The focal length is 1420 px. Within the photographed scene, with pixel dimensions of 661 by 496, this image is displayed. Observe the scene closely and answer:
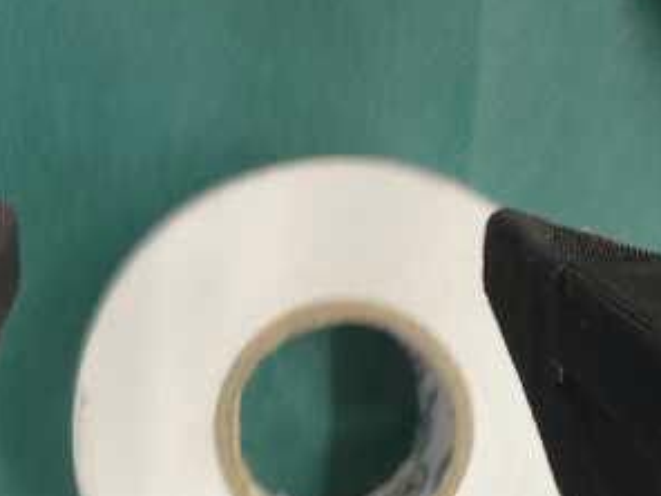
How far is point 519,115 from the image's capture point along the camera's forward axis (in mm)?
223

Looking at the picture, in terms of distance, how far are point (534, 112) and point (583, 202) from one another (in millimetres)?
16

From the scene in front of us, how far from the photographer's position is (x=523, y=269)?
15.3 centimetres

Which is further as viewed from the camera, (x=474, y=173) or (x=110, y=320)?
(x=474, y=173)

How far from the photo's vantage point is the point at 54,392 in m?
0.210

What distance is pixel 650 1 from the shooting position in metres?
0.227

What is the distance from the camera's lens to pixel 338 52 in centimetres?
21.7

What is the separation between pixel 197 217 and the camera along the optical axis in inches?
7.78

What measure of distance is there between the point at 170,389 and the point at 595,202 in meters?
0.075

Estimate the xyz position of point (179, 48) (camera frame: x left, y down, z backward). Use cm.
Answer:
(2.3, -3.0, -21.2)

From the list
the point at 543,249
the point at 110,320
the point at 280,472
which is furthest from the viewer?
the point at 280,472

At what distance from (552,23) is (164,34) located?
61 millimetres

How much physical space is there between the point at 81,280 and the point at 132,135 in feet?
0.075

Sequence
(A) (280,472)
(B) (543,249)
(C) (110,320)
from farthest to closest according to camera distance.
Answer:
1. (A) (280,472)
2. (C) (110,320)
3. (B) (543,249)

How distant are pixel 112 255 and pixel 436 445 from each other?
0.182ft

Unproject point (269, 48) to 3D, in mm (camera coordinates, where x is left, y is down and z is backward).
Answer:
(9, -30, -215)

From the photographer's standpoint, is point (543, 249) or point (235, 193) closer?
point (543, 249)

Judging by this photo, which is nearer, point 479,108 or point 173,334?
point 173,334

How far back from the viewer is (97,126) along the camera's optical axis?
210 mm

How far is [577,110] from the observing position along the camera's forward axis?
22.5 centimetres

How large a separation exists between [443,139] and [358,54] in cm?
1.9

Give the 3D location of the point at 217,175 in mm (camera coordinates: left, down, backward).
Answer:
(17, -11, -214)

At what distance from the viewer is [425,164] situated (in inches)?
8.67
